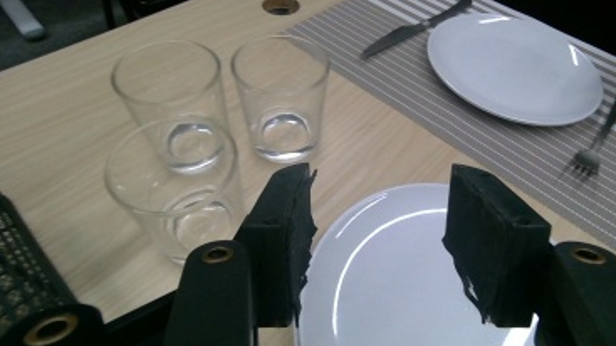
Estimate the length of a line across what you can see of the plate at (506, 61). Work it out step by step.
True size ≈ 20.1 cm
Edges: (428, 55), (602, 84)
Apparent size = √((602 − 428)² + (84 − 55)²) = 176 px
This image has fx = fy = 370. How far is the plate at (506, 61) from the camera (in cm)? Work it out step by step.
Depth = focal length × true size ÷ apparent size = 370 × 20.1 ÷ 176 = 42.3 cm
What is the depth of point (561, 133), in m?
0.381
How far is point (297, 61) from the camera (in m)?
0.315
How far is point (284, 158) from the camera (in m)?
0.321
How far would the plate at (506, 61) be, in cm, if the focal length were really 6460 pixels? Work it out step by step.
Depth = focal length × true size ÷ apparent size = 6460 × 20.1 ÷ 176 = 737.8 cm
